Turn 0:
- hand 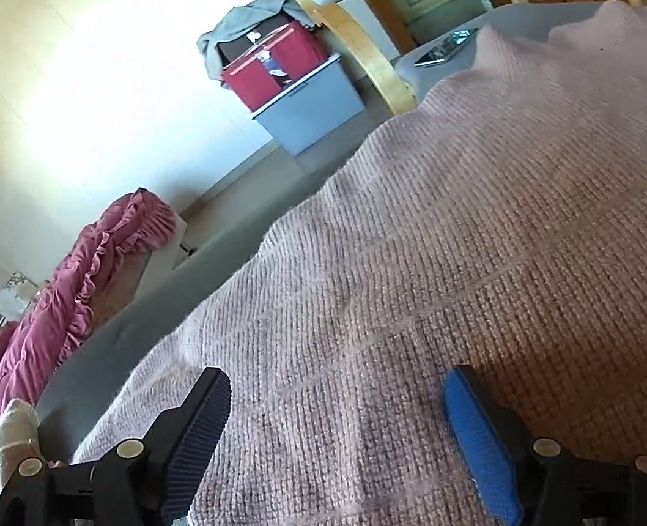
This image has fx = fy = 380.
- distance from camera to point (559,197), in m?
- 0.129 m.
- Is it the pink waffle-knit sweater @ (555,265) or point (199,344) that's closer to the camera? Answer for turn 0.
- The pink waffle-knit sweater @ (555,265).
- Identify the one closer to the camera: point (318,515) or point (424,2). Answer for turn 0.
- Point (318,515).
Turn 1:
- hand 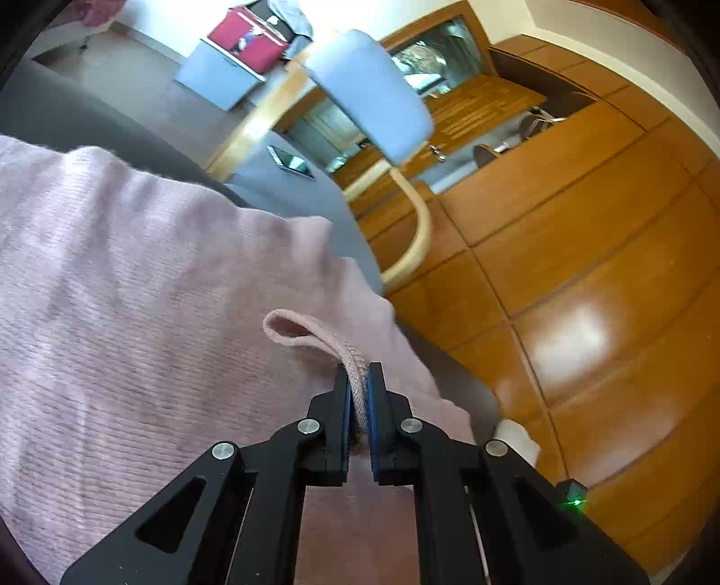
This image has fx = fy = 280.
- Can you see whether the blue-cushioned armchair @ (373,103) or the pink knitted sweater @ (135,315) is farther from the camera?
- The blue-cushioned armchair.
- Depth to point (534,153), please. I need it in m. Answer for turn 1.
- 0.983 m.
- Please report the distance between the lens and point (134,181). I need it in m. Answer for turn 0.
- 2.404 m.
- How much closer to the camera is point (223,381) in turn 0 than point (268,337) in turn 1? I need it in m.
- 0.034 m.
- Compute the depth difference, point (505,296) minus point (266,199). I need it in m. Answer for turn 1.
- 0.528 m.
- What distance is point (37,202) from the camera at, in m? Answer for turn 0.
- 2.325 m.
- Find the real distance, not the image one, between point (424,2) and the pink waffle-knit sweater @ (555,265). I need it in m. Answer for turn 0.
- 3.374 m.
